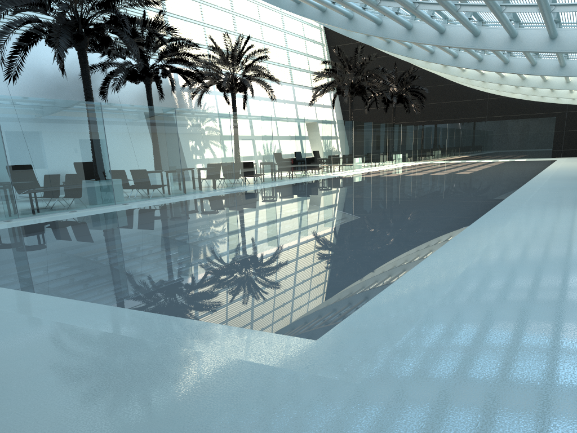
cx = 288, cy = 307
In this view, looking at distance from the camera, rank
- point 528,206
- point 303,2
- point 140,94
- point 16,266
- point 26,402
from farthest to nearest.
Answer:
point 140,94 > point 303,2 > point 528,206 > point 16,266 > point 26,402

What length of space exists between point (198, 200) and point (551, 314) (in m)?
12.0

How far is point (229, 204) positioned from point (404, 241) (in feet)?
22.8

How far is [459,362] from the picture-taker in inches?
115

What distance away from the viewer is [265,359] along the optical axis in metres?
3.13

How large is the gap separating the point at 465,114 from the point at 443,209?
30760 millimetres

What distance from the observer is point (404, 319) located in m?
3.75

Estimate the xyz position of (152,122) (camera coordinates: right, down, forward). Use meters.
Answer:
(-4.00, -5.49, 14.51)

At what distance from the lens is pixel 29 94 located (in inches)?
709

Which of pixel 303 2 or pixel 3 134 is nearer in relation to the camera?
pixel 3 134

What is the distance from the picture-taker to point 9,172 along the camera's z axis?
1105 centimetres

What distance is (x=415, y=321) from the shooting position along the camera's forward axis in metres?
3.69

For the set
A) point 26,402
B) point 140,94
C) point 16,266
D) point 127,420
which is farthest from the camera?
point 140,94

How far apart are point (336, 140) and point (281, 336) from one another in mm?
23608

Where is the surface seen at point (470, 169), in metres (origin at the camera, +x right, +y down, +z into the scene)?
(9.09, -6.88, 24.49)

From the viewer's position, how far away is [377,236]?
291 inches

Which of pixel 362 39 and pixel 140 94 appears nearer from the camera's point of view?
pixel 362 39

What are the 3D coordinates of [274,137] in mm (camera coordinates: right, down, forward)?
(-570, -7014, 20266)

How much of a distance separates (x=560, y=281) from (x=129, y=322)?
12.6ft

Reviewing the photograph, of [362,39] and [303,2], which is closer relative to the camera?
[303,2]

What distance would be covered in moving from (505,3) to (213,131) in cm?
968

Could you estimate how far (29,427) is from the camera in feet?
7.90

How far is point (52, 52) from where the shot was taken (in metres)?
19.0
